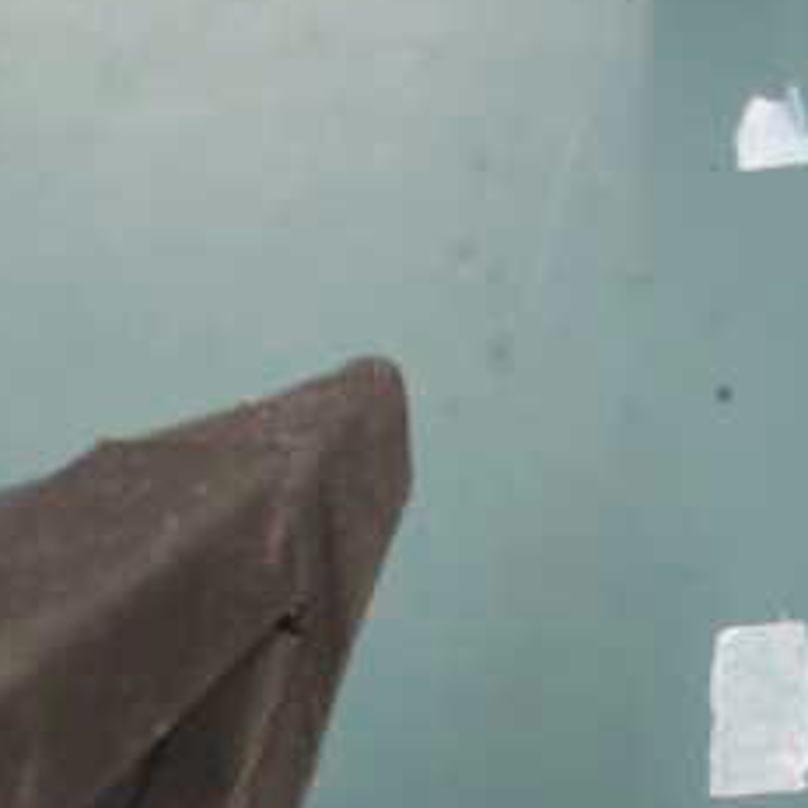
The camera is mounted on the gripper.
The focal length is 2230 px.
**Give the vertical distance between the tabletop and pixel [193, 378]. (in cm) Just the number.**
0.0

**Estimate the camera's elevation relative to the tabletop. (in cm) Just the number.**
19.7

